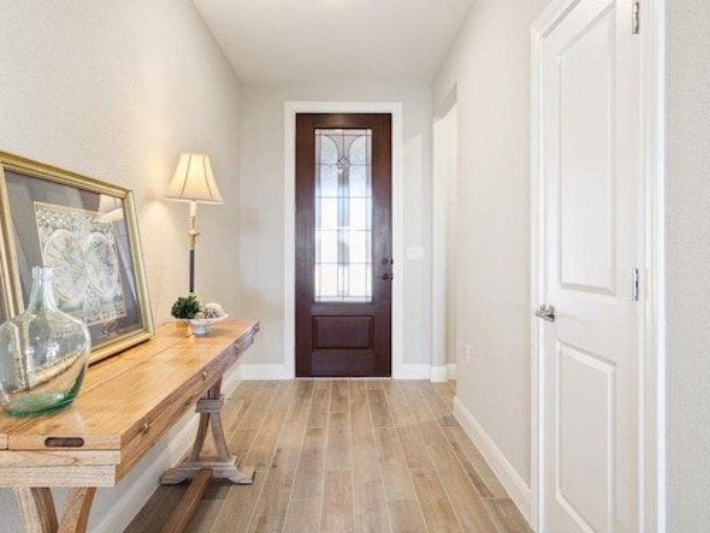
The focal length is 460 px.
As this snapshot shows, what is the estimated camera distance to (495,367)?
2460 mm

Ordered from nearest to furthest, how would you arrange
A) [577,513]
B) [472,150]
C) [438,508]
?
[577,513] → [438,508] → [472,150]

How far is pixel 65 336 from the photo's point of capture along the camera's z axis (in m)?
1.06

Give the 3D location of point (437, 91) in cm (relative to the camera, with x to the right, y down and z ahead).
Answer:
(70, -149, 388)

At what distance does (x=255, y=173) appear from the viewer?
412 centimetres

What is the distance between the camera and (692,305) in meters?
1.09

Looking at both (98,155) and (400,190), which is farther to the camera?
(400,190)

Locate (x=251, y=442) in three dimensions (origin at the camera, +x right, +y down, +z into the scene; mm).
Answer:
(-628, 1066, 2770)

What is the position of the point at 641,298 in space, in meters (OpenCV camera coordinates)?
(0.77, 0.09, 1.26)

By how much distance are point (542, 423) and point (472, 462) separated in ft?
2.63

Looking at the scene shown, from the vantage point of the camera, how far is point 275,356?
164 inches

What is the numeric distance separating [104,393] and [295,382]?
2980 millimetres

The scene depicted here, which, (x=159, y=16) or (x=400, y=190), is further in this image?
(x=400, y=190)

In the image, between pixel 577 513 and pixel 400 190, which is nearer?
pixel 577 513

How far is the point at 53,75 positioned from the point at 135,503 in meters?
1.73

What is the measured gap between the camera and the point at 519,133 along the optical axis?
211cm

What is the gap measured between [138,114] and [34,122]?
73 cm

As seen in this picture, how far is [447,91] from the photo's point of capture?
11.6 feet

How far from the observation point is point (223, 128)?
352 centimetres

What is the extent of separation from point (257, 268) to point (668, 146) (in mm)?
3427

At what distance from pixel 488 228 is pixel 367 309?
1.84m

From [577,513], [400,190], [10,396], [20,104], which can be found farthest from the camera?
[400,190]

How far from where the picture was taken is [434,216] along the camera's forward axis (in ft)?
13.4
